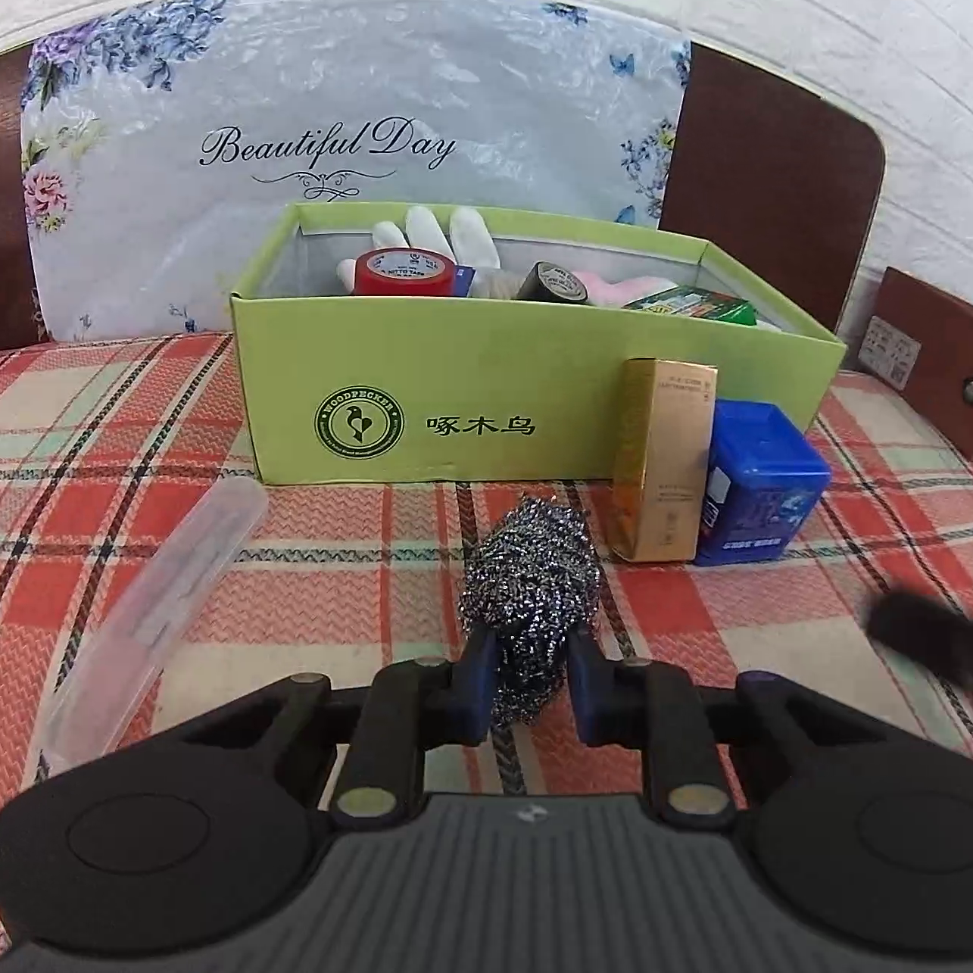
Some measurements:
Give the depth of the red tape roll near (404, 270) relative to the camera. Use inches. roughly 9.1 in
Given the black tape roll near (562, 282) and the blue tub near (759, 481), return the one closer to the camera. the blue tub
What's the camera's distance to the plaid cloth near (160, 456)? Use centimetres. roughly 22.8 cm
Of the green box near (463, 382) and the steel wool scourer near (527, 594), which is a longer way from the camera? the green box
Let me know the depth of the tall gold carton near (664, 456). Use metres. roughly 0.215 m
